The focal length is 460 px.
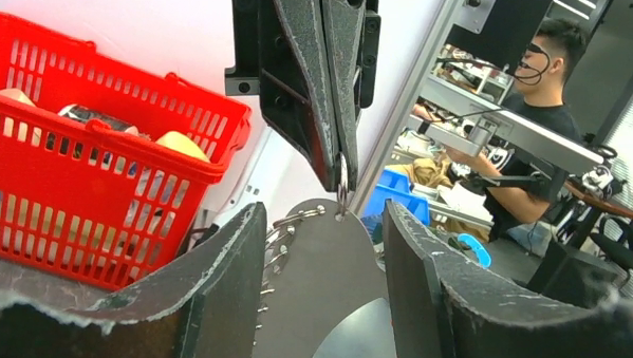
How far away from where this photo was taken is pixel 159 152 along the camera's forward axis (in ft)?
1.717

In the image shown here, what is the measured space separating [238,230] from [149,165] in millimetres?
452

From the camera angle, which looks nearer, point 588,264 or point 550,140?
point 550,140

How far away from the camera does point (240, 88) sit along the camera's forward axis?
0.238 meters

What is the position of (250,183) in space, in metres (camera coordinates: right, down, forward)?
(-0.082, 0.005, 0.578)

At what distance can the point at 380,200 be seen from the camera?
1.086 metres

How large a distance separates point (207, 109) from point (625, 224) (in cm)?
383.8

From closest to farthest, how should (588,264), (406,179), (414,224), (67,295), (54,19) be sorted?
(414,224) < (67,295) < (54,19) < (406,179) < (588,264)

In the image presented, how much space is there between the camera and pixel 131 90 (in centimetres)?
79.6

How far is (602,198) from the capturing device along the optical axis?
2980mm

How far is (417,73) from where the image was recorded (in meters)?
0.843

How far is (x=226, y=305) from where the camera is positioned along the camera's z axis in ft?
0.309

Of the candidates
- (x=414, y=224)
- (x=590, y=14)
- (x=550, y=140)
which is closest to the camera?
(x=414, y=224)

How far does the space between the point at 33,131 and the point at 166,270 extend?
1.720 ft

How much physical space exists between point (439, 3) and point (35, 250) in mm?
746

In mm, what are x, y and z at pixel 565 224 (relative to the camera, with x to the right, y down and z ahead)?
(1989, 363, 3589)

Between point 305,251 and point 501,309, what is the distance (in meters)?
0.126

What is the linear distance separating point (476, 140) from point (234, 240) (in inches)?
37.34

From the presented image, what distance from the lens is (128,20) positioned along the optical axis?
77.1 cm

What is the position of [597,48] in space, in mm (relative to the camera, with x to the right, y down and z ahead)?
(2949, -1373, 4600)

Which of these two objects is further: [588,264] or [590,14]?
[590,14]

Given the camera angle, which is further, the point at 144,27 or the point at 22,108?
the point at 144,27

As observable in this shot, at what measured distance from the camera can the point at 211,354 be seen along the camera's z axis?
82 millimetres
